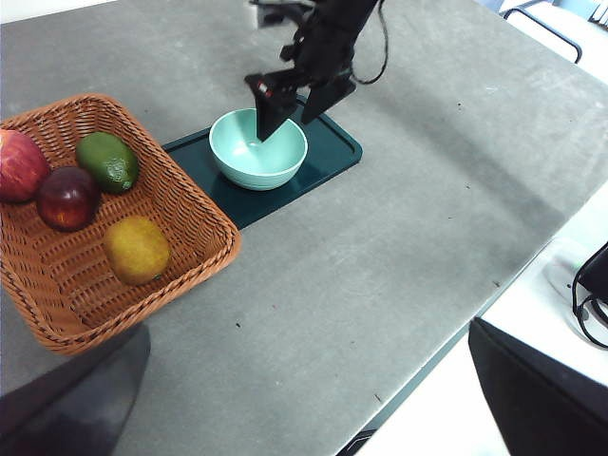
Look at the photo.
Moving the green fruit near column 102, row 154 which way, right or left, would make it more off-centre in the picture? left
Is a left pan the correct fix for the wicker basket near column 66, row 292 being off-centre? yes
